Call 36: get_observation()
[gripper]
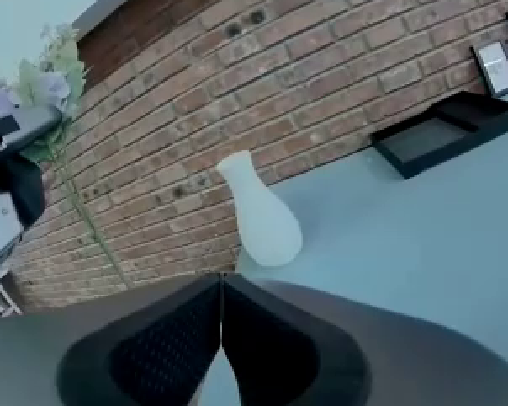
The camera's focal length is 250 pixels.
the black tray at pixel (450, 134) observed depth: 51.7 cm.
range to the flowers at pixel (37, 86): 18.9 cm.
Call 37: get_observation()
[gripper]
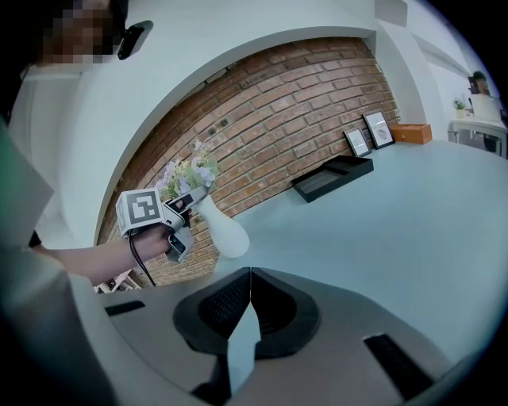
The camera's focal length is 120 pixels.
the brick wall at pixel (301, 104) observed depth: 43.8 cm.
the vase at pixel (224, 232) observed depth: 33.3 cm.
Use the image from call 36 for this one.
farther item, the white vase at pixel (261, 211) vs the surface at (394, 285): The white vase at pixel (261, 211).
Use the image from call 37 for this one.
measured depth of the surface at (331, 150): 51.9 cm.
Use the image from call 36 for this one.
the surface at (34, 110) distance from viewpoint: 17.9 cm.
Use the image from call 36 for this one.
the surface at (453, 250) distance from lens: 31.1 cm.
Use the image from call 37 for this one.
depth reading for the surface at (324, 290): 6.3 cm.
